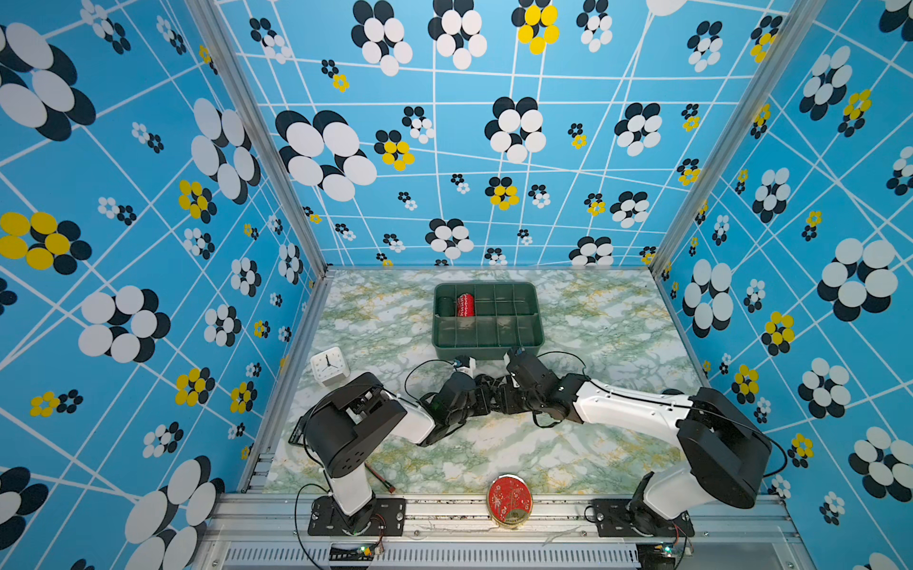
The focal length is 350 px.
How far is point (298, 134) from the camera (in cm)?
90.5
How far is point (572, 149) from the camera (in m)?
0.940
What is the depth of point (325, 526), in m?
0.739
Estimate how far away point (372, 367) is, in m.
0.988
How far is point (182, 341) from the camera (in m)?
0.678
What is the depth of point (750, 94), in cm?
80.8
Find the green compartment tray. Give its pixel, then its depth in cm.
(464, 316), 103.1 cm
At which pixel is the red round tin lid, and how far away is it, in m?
(511, 500), 0.740 m
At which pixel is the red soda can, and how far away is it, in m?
(467, 305), 1.049 m
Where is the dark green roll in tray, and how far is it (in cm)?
(446, 305), 104.9 cm
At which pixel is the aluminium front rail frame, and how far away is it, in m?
(255, 531), 0.740 m
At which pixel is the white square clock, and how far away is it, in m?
(327, 365), 0.957 m
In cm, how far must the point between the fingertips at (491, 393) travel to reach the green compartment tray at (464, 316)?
23.6
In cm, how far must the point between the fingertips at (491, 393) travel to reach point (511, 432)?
11.0
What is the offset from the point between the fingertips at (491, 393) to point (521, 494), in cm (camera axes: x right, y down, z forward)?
5.0, 16.9, -17.6
